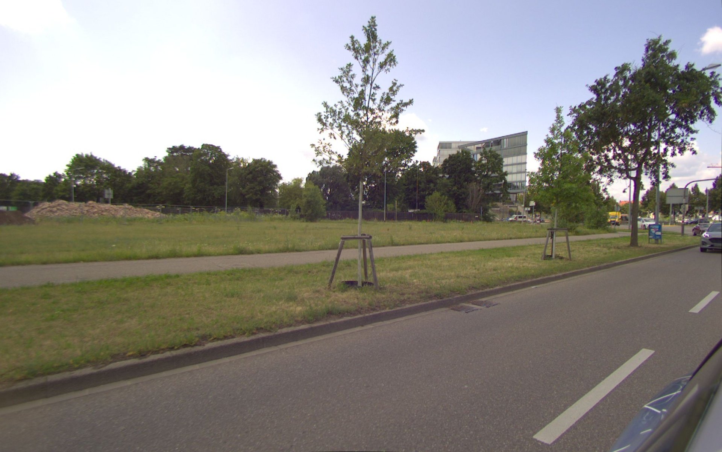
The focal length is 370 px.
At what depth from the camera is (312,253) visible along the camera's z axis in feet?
44.1

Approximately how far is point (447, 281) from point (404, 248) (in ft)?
26.0

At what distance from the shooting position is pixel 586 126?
19.3 meters

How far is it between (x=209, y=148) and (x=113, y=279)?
7618 centimetres

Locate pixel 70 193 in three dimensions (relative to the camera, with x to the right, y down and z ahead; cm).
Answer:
(-6091, -568, 7953)

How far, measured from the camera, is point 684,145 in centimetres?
2036

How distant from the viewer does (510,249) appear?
55.7ft

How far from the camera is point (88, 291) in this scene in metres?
6.79

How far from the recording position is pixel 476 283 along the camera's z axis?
795 cm

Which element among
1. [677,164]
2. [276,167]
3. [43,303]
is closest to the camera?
[43,303]

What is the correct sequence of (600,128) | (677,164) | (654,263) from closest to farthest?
(654,263), (600,128), (677,164)

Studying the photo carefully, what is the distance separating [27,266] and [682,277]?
16.8 metres

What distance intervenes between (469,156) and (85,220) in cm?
6801

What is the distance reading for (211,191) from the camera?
75.2m

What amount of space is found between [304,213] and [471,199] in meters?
39.9

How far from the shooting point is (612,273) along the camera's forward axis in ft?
35.8

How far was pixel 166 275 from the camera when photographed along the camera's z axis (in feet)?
26.3

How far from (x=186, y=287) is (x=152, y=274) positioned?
1.28 m

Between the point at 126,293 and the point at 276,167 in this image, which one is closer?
the point at 126,293

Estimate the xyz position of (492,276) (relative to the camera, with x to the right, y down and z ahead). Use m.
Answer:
(3.27, 1.27, 8.95)

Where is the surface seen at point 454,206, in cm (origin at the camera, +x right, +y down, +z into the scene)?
(2015, -291, 7665)

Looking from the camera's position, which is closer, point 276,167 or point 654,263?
point 654,263

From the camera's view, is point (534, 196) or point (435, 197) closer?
point (534, 196)
